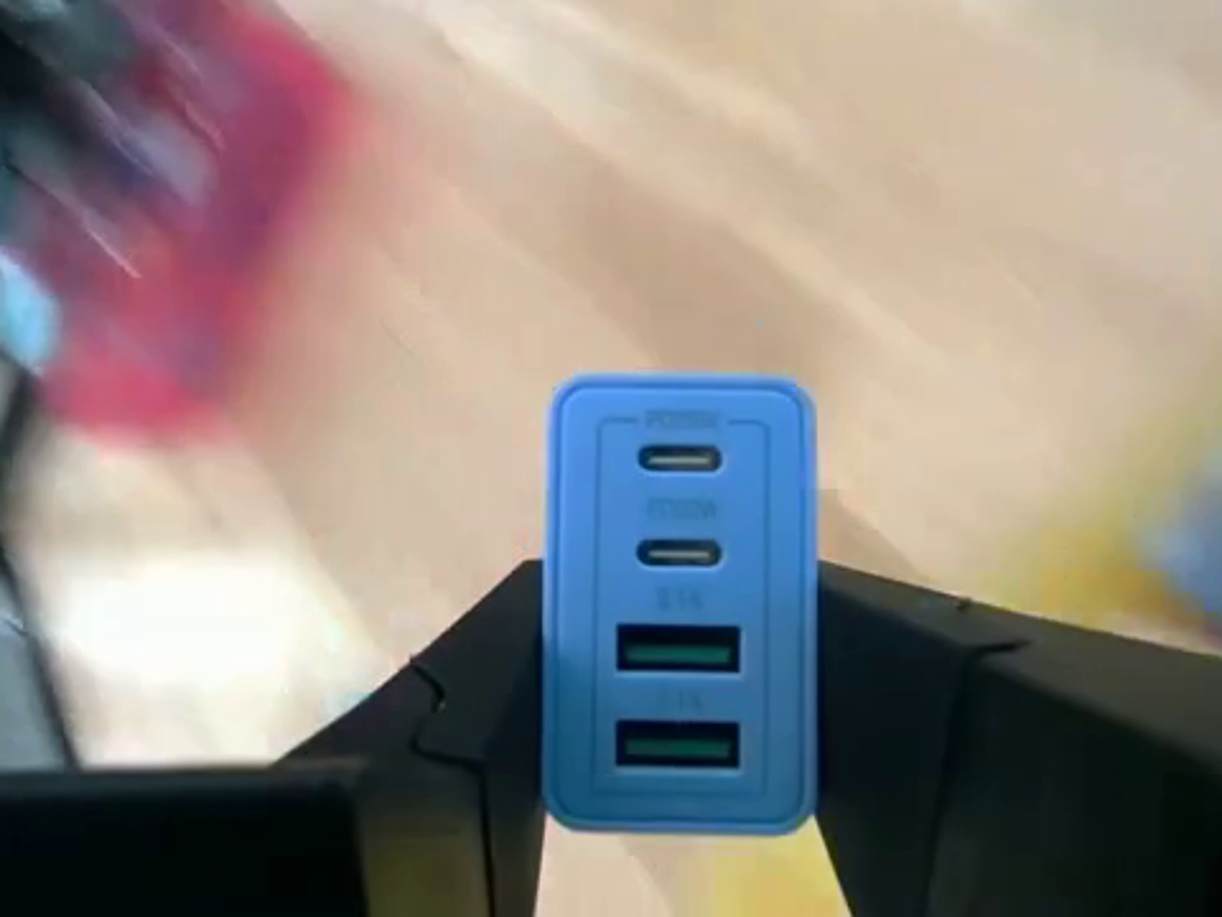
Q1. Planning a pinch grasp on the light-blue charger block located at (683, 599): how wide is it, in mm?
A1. 27 millimeters.

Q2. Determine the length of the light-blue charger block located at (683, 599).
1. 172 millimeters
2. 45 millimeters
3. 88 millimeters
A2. 2

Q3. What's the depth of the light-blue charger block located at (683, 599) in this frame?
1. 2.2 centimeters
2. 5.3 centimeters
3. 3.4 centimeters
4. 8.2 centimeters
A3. 4

